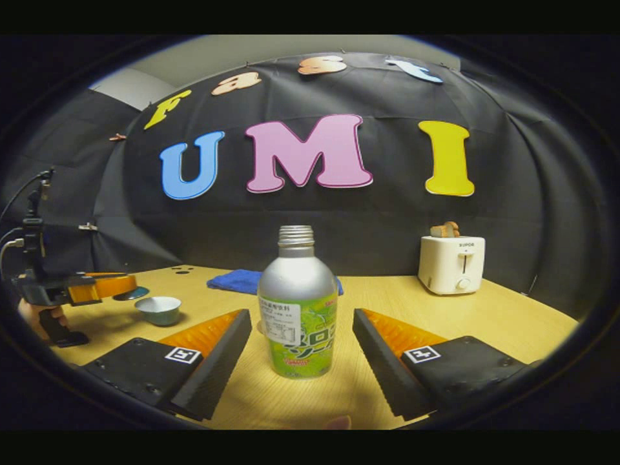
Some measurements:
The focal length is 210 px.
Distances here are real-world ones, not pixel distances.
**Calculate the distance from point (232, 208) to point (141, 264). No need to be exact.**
about 520 millimeters

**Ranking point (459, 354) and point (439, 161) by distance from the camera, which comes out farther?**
point (439, 161)

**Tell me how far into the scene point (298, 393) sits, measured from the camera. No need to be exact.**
about 132 millimeters

